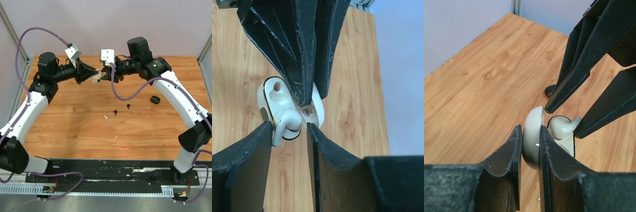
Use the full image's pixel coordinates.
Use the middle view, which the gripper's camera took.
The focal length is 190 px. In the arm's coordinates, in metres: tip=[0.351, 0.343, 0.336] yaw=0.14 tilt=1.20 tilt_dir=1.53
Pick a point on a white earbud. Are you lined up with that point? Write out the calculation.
White earbud: pixel (287, 122)
Spot straight below the gripper: (289, 127)
Error right in the image ≈ -0.004 m
Error up in the image ≈ 0.002 m
Image right, in the arm's axes = (cos(yaw), sin(yaw)) = (cos(0.14), sin(0.14)) = (0.990, 0.140)
Image up, in the arm's axes = (-sin(yaw), cos(yaw)) = (-0.140, 0.990)
Move = error right × image right + error up × image up = -0.004 × (0.990, 0.140) + 0.002 × (-0.140, 0.990) = (-0.004, 0.001) m
Goal = tip + move = (0.351, 0.343) + (-0.004, 0.001) = (0.347, 0.344) m
Distance to move = √((-0.004)² + 0.001²) = 0.004 m
Lined up (within 0.02 m)? 0.004 < 0.02, so yes
